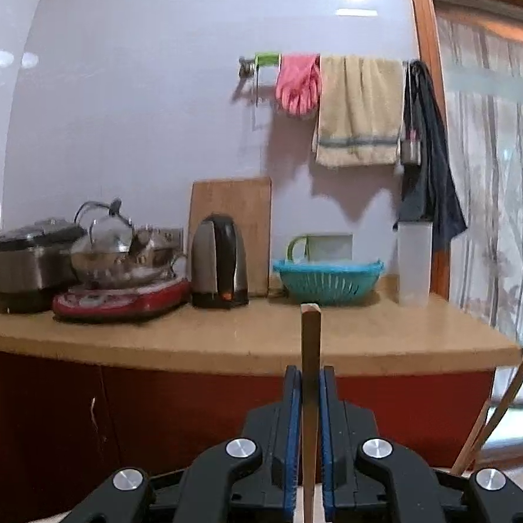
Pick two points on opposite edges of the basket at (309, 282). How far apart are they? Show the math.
Real span: about 22.8 cm
Opposite edges: (282, 282), (374, 283)
Span in pixels = sqrt((374 - 282)^2 + (283 - 282)^2) = 92 px
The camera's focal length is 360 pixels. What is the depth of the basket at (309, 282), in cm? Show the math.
Depth = focal length * real span / span in pixels = 360 * 22.8 / 92 = 89.2 cm
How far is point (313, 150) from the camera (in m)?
1.032
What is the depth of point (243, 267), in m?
0.898
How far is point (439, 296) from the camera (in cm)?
102.9
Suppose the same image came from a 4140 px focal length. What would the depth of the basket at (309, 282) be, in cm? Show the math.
Depth = focal length * real span / span in pixels = 4140 * 22.8 / 92 = 1026.0 cm
